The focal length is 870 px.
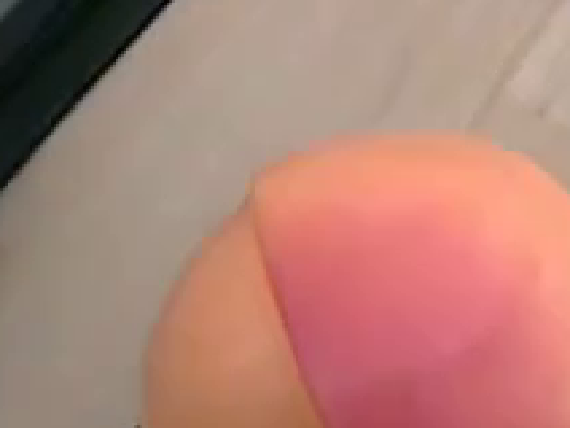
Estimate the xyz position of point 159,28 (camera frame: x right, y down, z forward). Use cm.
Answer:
(-2.1, -3.1, 15.1)

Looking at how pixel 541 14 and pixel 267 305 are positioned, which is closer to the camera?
pixel 267 305

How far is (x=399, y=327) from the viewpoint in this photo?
73mm

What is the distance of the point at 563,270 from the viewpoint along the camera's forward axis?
79 mm

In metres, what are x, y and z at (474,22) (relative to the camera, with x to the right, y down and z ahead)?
(0.034, -0.033, 0.157)

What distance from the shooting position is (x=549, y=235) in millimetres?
80

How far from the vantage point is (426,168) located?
0.272 feet

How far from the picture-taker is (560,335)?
0.245 feet

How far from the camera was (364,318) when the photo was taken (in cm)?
7.4

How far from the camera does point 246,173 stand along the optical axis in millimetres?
143

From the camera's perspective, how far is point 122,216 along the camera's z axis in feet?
0.452

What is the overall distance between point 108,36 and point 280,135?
33mm

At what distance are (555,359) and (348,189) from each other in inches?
0.94

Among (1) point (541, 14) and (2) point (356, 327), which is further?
(1) point (541, 14)

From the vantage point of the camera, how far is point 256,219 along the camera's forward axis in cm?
8.1

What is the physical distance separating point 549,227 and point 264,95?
76 mm

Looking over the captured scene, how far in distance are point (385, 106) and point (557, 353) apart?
81mm

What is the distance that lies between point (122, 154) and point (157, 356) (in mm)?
63

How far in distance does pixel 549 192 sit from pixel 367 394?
29 millimetres

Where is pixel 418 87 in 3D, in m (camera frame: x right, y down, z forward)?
(0.023, -0.021, 0.151)
